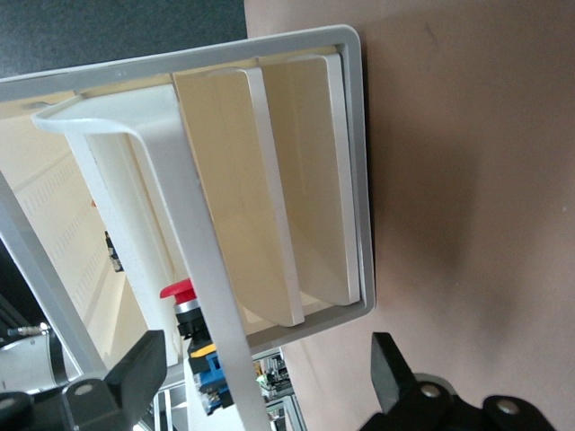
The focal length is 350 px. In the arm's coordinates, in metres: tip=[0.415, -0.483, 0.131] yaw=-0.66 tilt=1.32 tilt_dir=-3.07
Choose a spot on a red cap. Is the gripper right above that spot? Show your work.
Red cap: pixel (178, 289)
Where the gripper would land: (501, 270)
Offset right in the image ≈ -0.080 m
Offset up in the image ≈ -0.041 m
Image right, in the arm's axes = (cos(yaw), sin(yaw)) = (cos(-0.66), sin(-0.66)) = (0.790, -0.613)
Image up, in the arm's axes = (-sin(yaw), cos(yaw)) = (0.613, 0.790)
Move = offset right × image right + offset up × image up = -0.080 × (0.790, -0.613) + (-0.041) × (0.613, 0.790) = (-0.088, 0.017) m
New position = tip + move = (0.415, -0.483) + (-0.088, 0.017) = (0.327, -0.466) m
Length of the move = √((-0.088)² + 0.017²) = 0.090 m
Lined up (within 0.02 m)? 0.090 ≥ 0.02, so no
